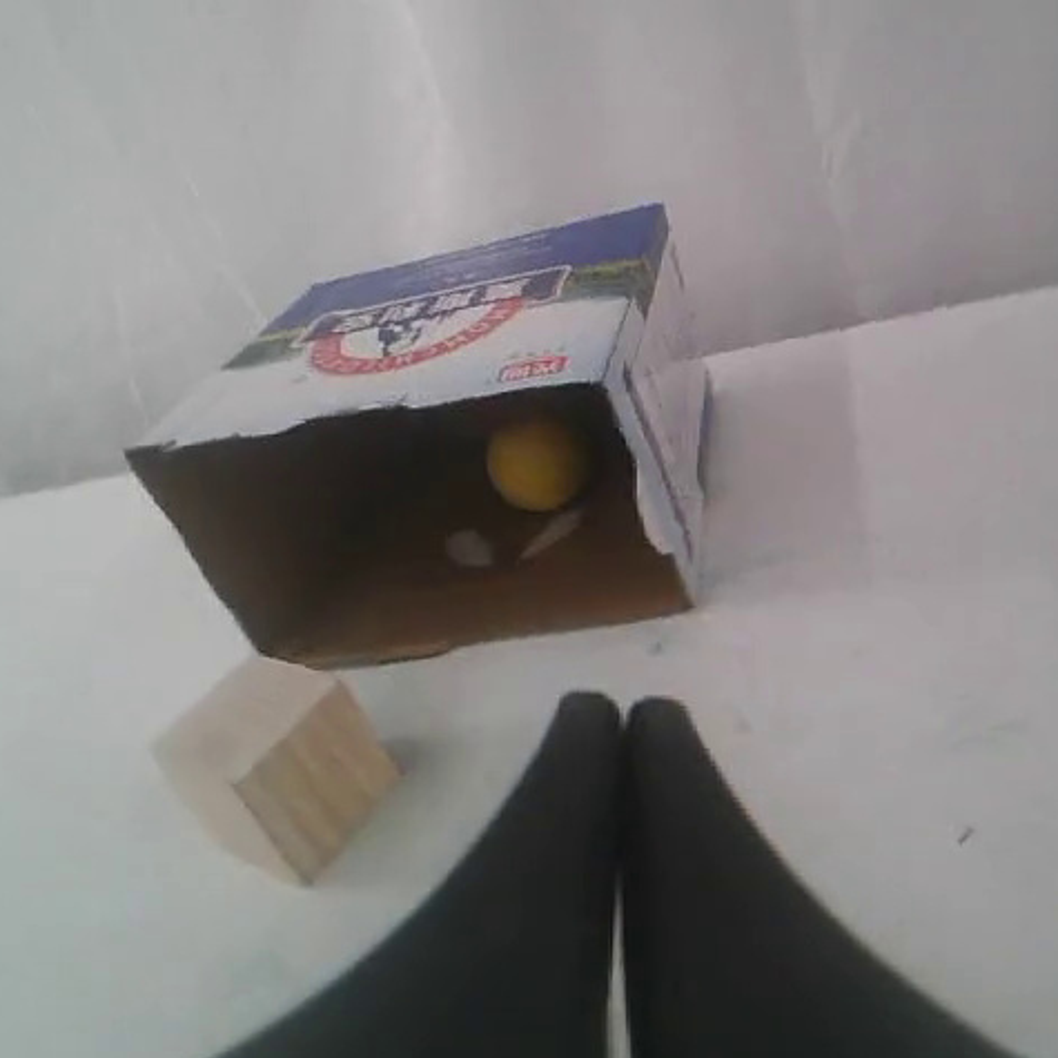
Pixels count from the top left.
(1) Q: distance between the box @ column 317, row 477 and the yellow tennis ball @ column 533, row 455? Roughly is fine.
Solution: It's about 14 centimeters.
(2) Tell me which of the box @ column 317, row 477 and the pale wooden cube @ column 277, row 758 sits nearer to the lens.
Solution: It's the pale wooden cube.
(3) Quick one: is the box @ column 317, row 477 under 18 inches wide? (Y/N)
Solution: Y
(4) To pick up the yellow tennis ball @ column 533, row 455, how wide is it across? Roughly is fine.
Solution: I'd put it at 6 centimeters.
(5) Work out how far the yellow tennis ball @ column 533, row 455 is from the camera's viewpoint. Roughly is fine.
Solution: The depth is 62 centimeters.
